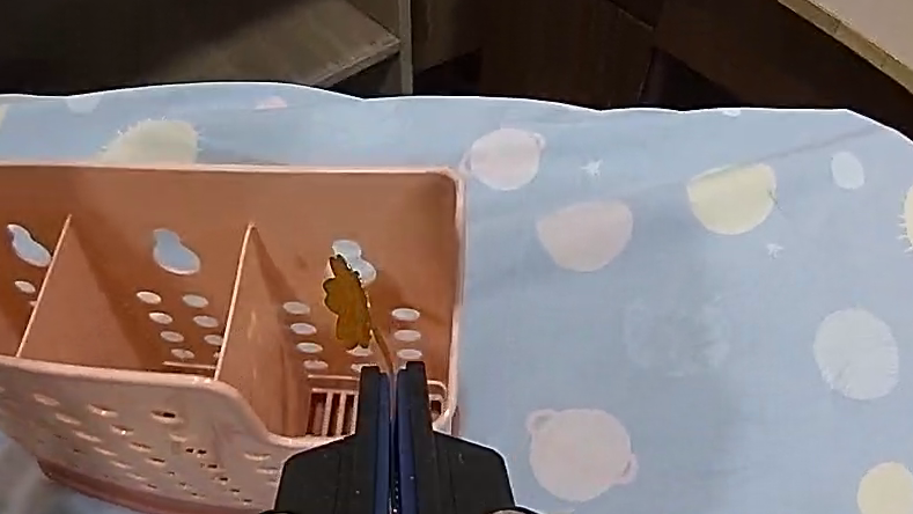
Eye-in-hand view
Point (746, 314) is 0.0 centimetres above the tabletop.
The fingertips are 16.3 centimetres off the tabletop.
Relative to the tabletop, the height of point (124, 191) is 12.7 centimetres.
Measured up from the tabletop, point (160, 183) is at 13.1 centimetres.
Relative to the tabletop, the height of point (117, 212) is 11.7 centimetres.
